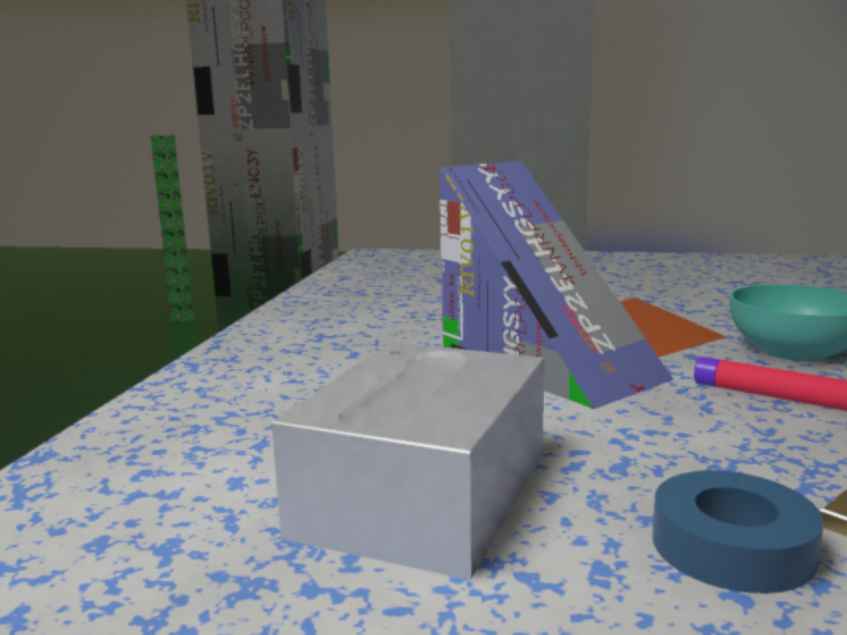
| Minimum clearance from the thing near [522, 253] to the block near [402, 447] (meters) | 0.075 |
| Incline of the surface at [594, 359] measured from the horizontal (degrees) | 43 |
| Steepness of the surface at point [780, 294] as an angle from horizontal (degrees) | 83 |
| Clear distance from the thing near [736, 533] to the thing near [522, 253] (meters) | 0.122 |
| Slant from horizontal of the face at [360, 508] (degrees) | 90 |
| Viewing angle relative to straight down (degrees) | 75 |
